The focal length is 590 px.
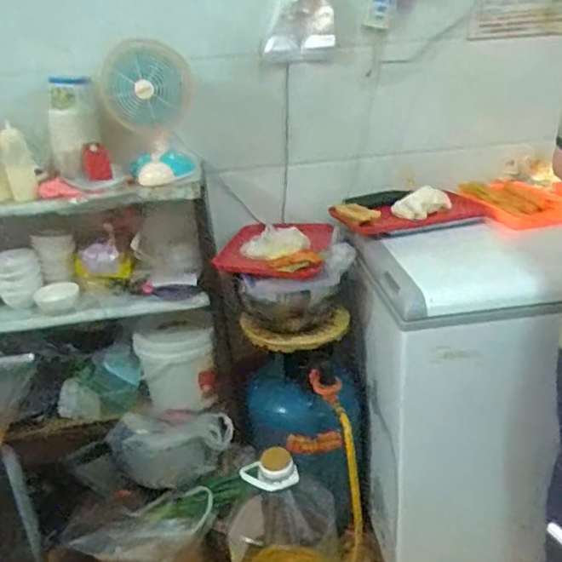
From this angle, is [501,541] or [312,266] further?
[501,541]

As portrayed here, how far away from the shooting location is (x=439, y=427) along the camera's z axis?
1335mm

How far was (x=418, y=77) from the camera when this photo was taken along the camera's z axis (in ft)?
5.170

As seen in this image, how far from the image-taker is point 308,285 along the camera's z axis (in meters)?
1.386

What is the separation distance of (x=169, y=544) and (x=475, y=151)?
4.432 ft

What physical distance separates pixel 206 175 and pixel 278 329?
1.461 ft

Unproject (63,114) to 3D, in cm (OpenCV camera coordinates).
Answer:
(-49.8, -38.1, 136.1)

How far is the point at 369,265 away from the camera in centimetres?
144.3

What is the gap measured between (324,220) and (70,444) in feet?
3.229

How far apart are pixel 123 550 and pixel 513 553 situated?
0.965 meters

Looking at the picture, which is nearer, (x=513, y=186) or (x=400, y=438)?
(x=400, y=438)

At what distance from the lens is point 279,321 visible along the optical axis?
4.504ft

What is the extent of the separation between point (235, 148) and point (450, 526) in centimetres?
108.6

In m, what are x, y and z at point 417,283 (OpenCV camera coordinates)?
(0.282, 0.004, 1.227)

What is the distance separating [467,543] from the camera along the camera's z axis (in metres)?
1.469

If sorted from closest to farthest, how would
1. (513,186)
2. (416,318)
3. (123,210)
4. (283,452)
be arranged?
1. (416,318)
2. (283,452)
3. (123,210)
4. (513,186)

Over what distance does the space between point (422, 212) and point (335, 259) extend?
0.281 metres

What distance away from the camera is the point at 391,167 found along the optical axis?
1.672 m

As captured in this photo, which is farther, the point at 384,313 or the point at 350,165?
the point at 350,165

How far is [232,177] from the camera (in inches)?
62.30

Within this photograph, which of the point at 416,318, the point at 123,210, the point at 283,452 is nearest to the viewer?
the point at 416,318

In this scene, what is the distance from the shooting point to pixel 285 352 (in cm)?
143.7

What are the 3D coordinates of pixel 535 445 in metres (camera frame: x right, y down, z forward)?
(0.586, 0.380, 1.371)
